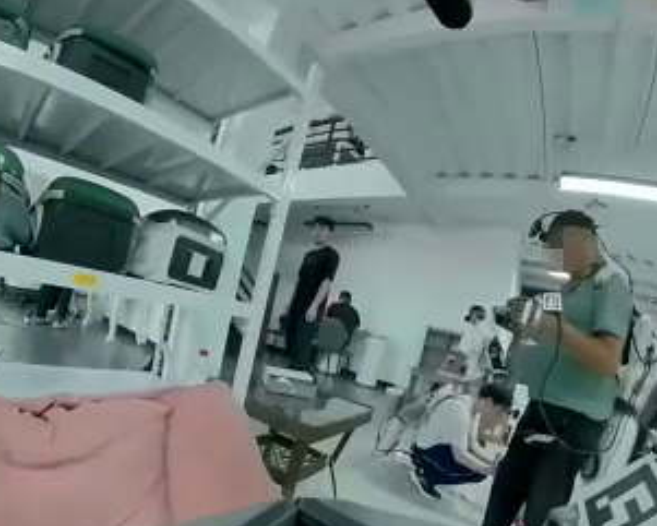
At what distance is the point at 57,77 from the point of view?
53.7 cm

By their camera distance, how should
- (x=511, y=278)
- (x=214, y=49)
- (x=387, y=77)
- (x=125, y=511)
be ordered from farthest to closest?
(x=511, y=278), (x=387, y=77), (x=214, y=49), (x=125, y=511)

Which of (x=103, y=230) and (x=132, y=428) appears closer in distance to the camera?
(x=132, y=428)

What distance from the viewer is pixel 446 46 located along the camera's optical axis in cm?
193.8

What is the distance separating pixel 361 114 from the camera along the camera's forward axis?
2546 millimetres

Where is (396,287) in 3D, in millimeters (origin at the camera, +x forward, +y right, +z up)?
(4599, 948, -321)

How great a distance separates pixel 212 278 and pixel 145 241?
274mm

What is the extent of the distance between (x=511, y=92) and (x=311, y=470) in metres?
2.67

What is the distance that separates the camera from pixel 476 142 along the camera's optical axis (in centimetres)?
282.4

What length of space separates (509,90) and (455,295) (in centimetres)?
268.7

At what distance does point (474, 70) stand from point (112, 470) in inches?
104.73

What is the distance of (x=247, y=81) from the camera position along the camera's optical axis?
1.16 meters

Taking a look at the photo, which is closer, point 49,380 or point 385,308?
point 49,380

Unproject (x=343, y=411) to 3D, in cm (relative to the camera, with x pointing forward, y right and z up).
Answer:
(135.8, 7.9, -65.2)

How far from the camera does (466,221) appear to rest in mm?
4272

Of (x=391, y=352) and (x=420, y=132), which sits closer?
(x=420, y=132)

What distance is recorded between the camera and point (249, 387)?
4.449 ft

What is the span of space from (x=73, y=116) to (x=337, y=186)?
356.5 centimetres

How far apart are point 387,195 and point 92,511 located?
3.81m

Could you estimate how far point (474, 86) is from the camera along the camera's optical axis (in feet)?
7.21

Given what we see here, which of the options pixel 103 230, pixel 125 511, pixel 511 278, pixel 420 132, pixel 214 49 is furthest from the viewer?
pixel 511 278

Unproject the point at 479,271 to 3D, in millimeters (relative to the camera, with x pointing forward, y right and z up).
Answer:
(4156, 1943, -69)

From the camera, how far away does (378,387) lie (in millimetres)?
4403
